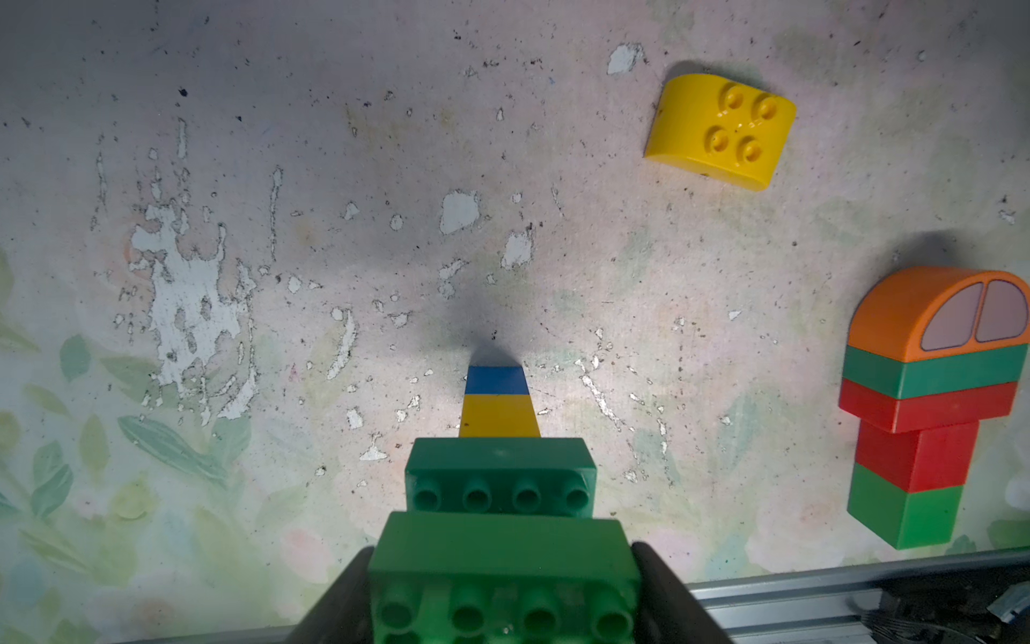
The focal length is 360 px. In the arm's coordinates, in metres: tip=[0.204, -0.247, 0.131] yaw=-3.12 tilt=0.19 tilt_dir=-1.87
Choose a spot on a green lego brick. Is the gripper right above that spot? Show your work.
Green lego brick: at (505, 580)
Going straight down, the gripper lands at: (491, 375)
Gap right in the image ≈ -0.002 m
Gap up in the image ≈ 0.015 m, ignoring height (the point only appears below the landing spot because of the viewpoint)
Image right, in the arm's axes = (cos(yaw), sin(yaw)) = (cos(-3.12), sin(-3.12)) = (-1.000, -0.022)
Image up, in the arm's axes = (-sin(yaw), cos(yaw)) = (0.022, -1.000)
Move = gap right × image right + gap up × image up = -0.002 × (-1.000, -0.022) + 0.015 × (0.022, -1.000) = (0.002, -0.015) m
Goal = tip + move = (0.204, -0.247) + (0.002, -0.015) = (0.206, -0.262) m
Length of the move = √(0.002² + (-0.015)²) = 0.015 m
Lined up (within 0.02 m)? 0.015 < 0.02, so yes
